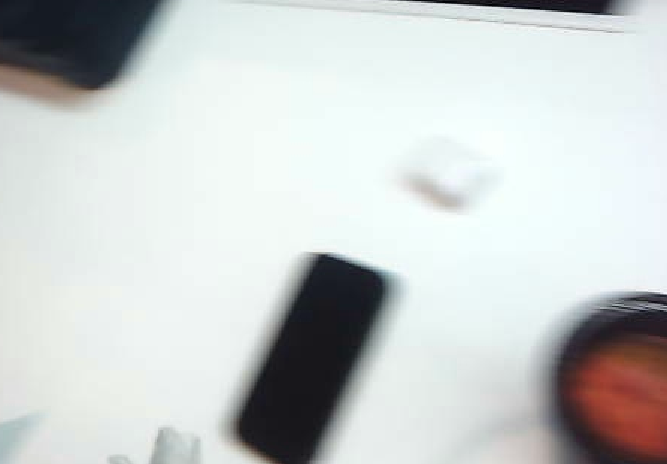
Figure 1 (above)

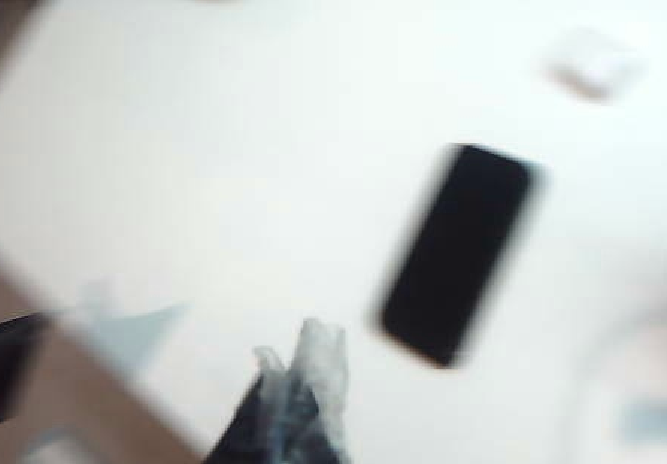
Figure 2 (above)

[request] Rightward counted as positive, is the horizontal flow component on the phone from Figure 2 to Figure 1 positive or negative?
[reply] negative
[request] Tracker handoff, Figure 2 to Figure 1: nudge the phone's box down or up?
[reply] down
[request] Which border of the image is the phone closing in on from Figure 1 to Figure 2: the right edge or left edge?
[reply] right edge
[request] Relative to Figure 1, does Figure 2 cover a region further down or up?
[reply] down
